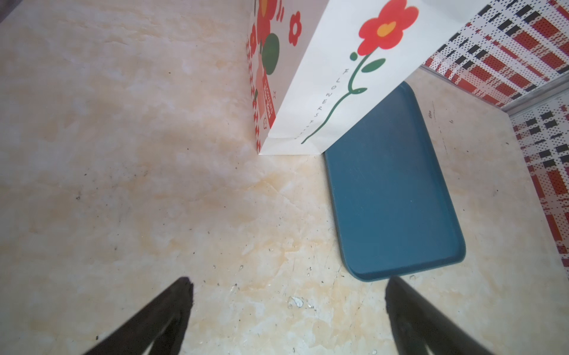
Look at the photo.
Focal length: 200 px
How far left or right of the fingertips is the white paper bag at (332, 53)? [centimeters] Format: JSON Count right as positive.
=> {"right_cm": 3.6}
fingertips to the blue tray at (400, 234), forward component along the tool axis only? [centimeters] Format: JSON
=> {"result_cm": 19.7}
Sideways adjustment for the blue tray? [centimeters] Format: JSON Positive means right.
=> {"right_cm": 19.1}
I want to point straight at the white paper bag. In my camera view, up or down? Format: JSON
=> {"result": "up"}
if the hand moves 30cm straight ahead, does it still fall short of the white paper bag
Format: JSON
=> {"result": false}
